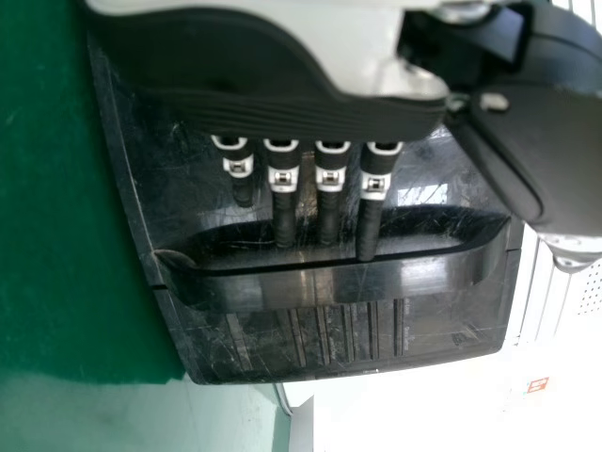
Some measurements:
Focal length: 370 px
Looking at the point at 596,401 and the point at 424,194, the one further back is the point at 596,401.
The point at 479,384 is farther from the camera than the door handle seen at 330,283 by 64.1 centimetres.
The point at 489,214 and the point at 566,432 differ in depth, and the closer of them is the point at 489,214.
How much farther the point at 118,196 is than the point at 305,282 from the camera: 3.4 centimetres.
